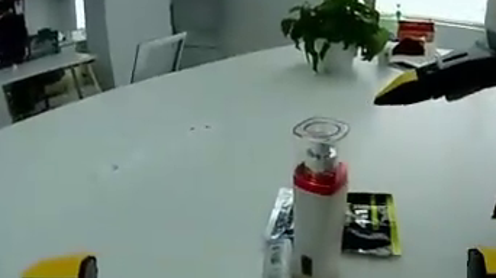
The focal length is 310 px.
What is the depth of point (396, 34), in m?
1.54
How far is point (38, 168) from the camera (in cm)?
46.4
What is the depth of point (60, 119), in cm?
72.3
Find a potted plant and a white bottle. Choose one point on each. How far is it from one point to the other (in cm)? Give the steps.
Potted plant: pixel (338, 28), depth ≈ 96.7 cm
White bottle: pixel (319, 180), depth ≈ 23.0 cm
Gap in the image plane ≈ 36.8 cm
Depth gap = 96.7 - 23.0 = 73.7 cm
Total distance = √(gap in the image plane² + depth gap²) = √(36.8² + 73.7²) = 82.4 cm
